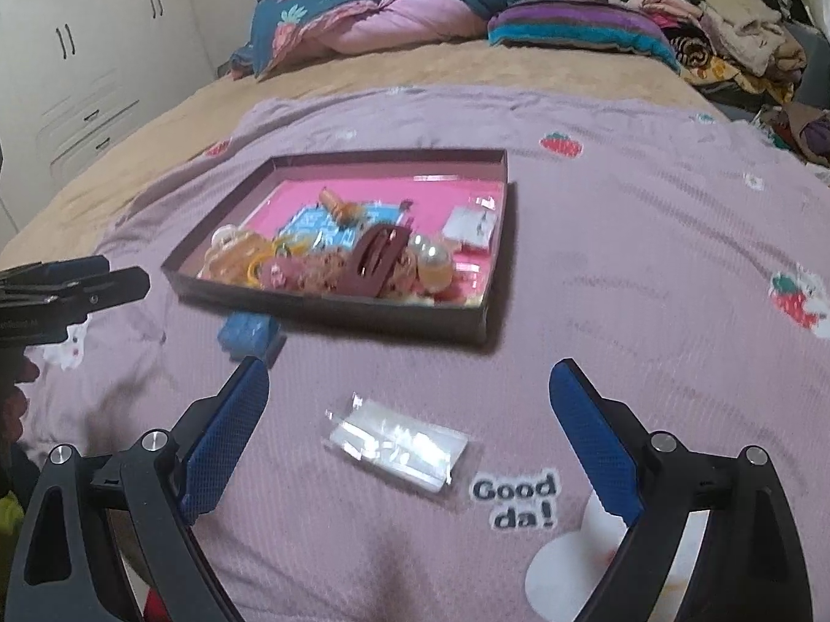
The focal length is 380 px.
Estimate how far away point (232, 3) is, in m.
2.035
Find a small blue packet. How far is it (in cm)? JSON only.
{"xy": [250, 334], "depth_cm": 25.2}
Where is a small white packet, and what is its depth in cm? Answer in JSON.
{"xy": [474, 227], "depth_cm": 32.6}
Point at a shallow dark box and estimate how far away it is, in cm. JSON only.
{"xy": [351, 313], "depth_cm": 25.4}
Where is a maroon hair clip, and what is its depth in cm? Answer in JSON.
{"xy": [379, 251], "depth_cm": 29.2}
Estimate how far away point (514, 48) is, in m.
1.015
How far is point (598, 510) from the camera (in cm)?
14.6
